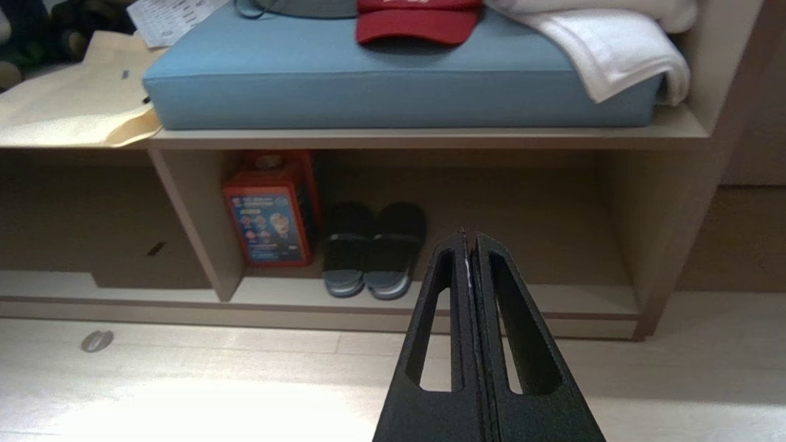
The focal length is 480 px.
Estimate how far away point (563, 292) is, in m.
0.92
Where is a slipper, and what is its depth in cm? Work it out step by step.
Position in the image: (398, 243)
Opposite edges: (371, 243), (417, 258)
Apparent span = √((417 − 371)² + (258 − 243)²) = 48 px
Physical span ≈ 10.1 cm
Distance from the camera = focal length × physical span ÷ apparent span = 480 × 10.1 ÷ 48 = 101.0 cm
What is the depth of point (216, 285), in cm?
90.6
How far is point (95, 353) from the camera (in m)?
0.95
